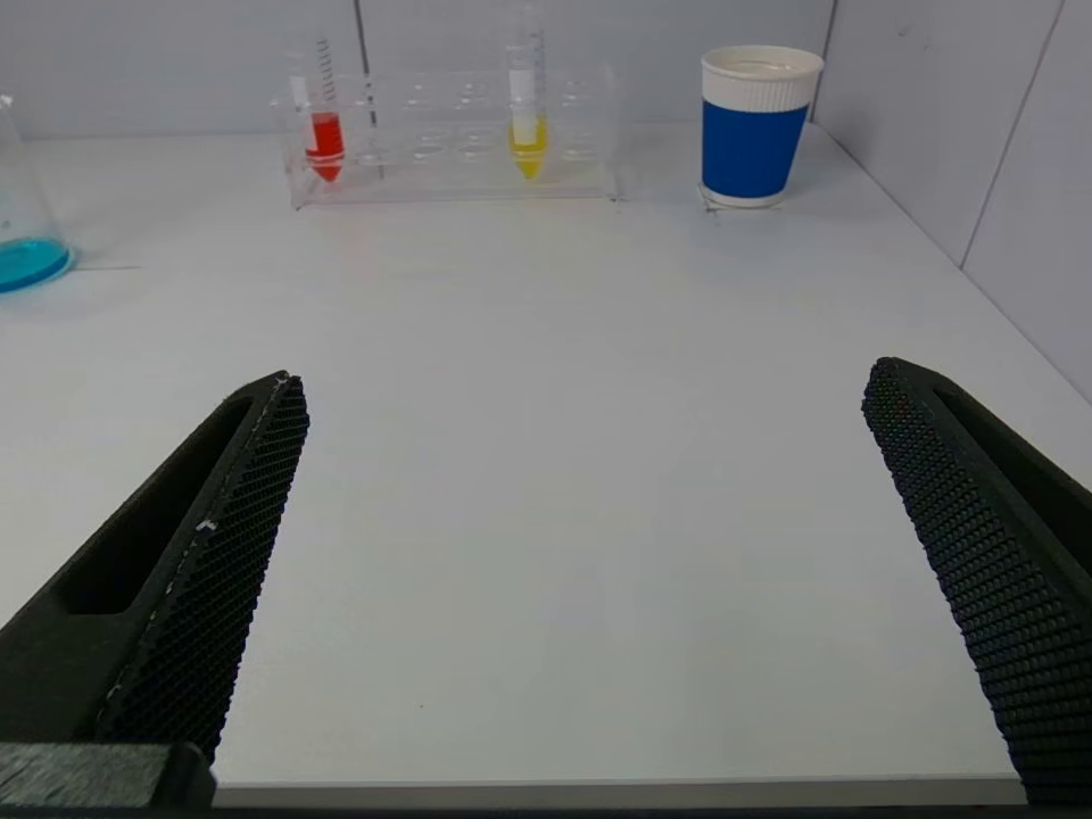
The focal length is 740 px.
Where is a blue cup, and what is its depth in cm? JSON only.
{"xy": [758, 77], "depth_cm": 45.4}
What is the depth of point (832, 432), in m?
0.324
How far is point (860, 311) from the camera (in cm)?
40.5
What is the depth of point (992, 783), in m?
0.205
